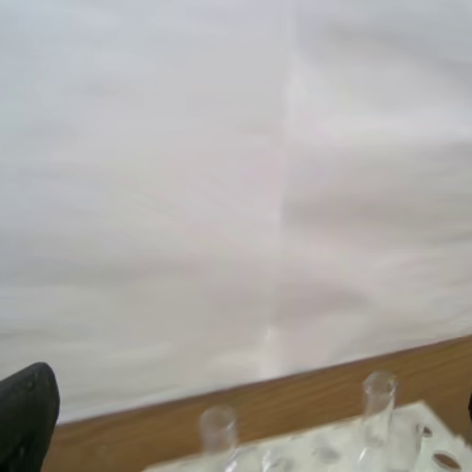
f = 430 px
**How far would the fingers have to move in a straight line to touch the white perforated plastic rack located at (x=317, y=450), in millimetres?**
281 millimetres.

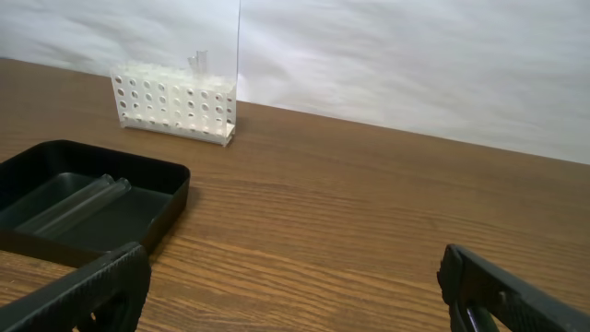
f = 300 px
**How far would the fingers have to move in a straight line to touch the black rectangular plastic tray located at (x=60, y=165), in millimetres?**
386 millimetres.

